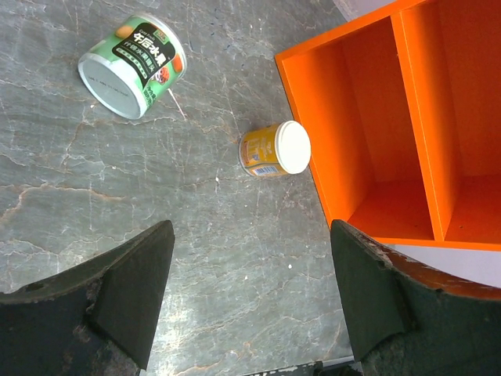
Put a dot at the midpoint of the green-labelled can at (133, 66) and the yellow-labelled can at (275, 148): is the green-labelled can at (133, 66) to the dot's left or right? Left.
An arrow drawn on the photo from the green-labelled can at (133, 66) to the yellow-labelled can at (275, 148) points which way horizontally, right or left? Right.
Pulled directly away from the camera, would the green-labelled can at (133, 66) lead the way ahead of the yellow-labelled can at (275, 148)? No.
